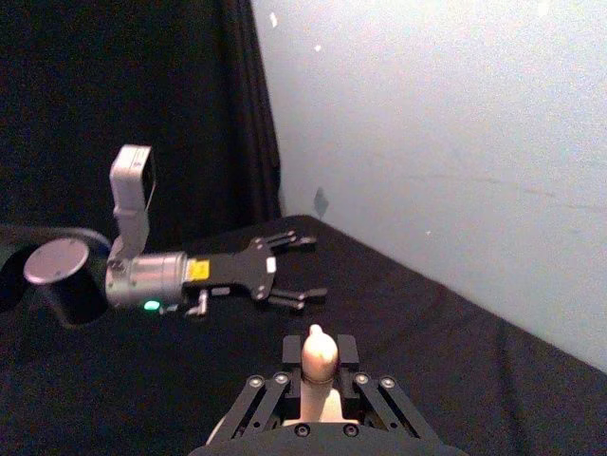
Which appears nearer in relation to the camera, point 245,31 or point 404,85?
point 404,85

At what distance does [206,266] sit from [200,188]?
2.144ft

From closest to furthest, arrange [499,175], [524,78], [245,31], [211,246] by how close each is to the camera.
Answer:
1. [524,78]
2. [499,175]
3. [211,246]
4. [245,31]

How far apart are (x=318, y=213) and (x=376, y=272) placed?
0.30 meters

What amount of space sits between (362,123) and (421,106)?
5.67 inches

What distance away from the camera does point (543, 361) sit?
408mm

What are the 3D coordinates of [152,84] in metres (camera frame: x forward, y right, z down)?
(0.885, -0.356, -0.344)

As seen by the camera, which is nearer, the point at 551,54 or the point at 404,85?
the point at 551,54

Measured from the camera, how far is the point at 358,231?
2.494ft

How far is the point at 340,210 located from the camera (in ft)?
2.65

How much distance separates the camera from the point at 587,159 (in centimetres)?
36.0

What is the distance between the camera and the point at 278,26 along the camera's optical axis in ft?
2.73

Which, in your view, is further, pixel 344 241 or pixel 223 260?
pixel 344 241

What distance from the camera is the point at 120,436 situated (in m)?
0.37

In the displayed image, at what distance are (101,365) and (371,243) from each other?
0.49 meters

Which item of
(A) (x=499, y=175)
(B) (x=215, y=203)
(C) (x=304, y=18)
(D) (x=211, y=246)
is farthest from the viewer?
(B) (x=215, y=203)

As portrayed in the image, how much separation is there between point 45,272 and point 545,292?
53.3 cm

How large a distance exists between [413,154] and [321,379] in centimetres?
48.0

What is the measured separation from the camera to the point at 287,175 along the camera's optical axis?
100.1 centimetres

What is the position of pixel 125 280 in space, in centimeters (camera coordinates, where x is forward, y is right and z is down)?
(37.0, -17.5, 5.2)

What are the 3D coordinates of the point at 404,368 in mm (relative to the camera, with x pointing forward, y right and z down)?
(425, 118, 160)

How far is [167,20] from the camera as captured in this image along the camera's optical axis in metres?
0.86

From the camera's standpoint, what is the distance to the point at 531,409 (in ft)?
1.17
